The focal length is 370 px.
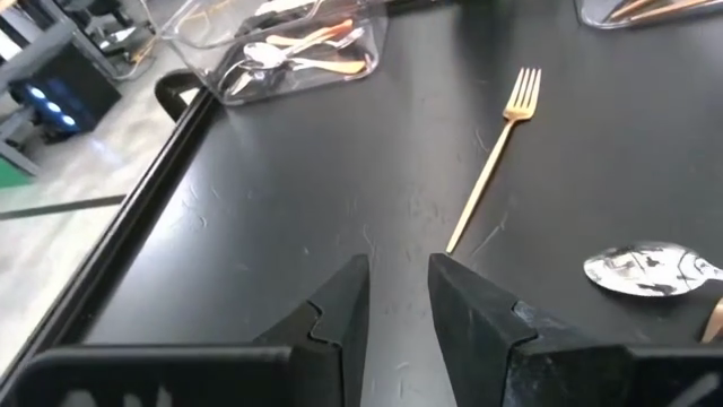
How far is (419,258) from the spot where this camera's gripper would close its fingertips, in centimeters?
14.8

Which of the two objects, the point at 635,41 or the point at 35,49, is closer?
the point at 635,41

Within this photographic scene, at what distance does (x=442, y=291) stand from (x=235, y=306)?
23.0 centimetres

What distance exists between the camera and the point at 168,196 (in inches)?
15.84

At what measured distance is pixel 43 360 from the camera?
0.04m

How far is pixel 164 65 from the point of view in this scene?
10.316 feet

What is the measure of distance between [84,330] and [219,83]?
323 millimetres

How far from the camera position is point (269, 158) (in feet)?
1.26

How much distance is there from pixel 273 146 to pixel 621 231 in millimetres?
319

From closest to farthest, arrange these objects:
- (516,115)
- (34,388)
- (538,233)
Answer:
(34,388) < (538,233) < (516,115)

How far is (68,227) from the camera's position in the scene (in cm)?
203.7

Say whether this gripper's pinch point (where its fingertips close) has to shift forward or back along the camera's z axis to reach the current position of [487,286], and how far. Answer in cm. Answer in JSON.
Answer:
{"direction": "back", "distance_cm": 2.8}

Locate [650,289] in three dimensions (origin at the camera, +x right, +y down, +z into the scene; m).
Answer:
(0.149, 0.043, 0.189)

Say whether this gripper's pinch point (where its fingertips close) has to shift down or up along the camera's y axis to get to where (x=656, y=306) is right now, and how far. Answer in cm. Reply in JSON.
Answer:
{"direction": "down", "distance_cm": 3.3}

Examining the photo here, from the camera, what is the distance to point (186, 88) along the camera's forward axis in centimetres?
51.3

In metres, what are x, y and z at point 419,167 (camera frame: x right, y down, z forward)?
(0.045, -0.033, 0.306)

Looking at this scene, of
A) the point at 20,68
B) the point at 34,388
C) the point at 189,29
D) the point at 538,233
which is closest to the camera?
the point at 34,388

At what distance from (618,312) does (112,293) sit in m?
0.40

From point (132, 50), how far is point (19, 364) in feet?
13.42

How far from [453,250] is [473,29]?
11.24 inches

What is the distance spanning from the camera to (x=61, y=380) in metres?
0.04

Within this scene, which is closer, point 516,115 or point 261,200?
point 516,115

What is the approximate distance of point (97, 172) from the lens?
91.63 inches

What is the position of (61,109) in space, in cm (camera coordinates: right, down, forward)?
(-220.2, -71.2, 262.5)

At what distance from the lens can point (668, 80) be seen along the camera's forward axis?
0.915ft

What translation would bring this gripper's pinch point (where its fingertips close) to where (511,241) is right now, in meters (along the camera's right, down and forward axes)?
(0.085, 0.003, 0.129)

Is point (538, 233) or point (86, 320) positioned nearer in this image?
point (538, 233)
